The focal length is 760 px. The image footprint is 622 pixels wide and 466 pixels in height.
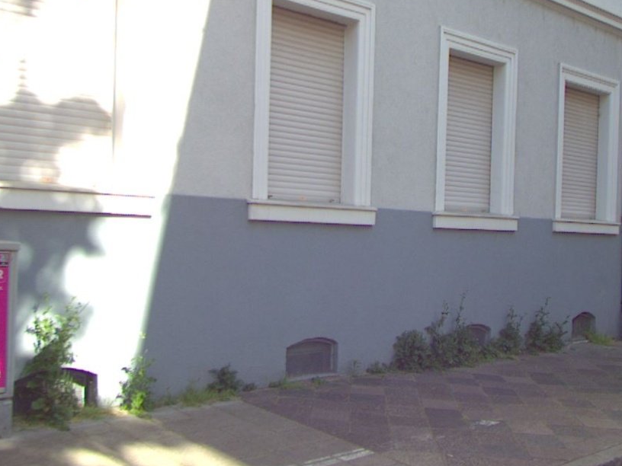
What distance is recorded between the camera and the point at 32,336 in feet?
17.1

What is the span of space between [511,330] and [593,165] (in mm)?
3043

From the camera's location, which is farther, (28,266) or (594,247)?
(594,247)

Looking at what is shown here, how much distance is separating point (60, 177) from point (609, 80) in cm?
794

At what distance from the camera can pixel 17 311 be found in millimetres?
4830

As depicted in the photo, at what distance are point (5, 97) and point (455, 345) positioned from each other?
16.6ft

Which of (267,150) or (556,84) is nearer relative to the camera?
(267,150)

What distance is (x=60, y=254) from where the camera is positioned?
5.35 m

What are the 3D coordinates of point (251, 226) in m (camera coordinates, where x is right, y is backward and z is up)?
(-0.52, -6.47, 0.05)

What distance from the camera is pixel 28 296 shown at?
5.19 meters

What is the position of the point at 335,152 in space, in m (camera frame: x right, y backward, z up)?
(0.23, -7.38, 0.75)

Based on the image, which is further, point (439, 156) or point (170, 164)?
point (439, 156)

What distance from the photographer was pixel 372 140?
24.4ft

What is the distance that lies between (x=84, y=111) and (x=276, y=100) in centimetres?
186

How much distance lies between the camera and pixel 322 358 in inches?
282

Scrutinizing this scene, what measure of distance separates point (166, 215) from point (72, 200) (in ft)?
2.63

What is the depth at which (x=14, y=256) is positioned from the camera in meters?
5.12

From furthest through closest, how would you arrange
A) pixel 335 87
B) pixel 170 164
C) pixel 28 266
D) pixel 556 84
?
pixel 556 84 > pixel 335 87 > pixel 170 164 > pixel 28 266

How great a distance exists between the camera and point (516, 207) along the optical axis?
9.07m

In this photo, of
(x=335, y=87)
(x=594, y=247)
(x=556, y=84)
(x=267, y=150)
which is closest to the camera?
(x=267, y=150)

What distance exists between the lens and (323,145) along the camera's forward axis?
7267 millimetres

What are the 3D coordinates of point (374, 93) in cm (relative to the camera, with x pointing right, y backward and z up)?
(62, -737, 130)

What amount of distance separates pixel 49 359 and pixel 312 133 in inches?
126
